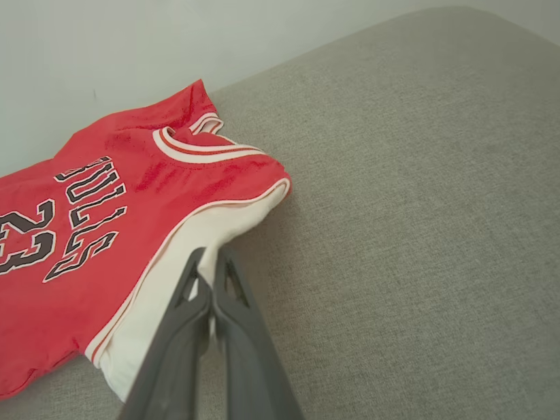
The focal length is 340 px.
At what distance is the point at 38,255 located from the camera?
257 millimetres

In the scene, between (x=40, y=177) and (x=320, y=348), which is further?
(x=40, y=177)

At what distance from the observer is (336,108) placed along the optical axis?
325mm

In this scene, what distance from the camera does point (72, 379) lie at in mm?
200

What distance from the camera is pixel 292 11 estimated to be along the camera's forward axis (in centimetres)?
52.4

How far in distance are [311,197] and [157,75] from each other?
0.401m

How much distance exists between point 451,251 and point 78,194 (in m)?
0.317

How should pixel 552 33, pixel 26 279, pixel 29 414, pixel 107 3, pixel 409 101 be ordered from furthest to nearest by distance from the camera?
pixel 552 33 → pixel 107 3 → pixel 409 101 → pixel 26 279 → pixel 29 414

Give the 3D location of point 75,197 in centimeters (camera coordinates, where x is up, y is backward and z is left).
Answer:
(1.5, -30.3, 20.2)

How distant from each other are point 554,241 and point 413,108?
147mm

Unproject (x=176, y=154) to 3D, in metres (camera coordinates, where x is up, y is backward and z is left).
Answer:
(0.049, -0.290, 0.092)

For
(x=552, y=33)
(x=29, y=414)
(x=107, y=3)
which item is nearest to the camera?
(x=29, y=414)

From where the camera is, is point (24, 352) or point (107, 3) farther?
point (107, 3)

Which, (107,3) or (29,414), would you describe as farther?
(107,3)

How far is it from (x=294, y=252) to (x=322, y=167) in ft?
0.264

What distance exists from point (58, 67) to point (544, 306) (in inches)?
24.23

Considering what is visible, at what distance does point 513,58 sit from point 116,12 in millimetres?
471

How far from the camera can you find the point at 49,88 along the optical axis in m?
0.490

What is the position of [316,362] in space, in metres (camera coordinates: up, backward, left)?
(-0.087, -0.186, -0.021)

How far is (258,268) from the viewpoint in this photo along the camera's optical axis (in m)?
0.227

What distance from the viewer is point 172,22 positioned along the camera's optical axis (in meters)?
0.488

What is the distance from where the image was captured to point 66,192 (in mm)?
312

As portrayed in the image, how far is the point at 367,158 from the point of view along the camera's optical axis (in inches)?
10.80
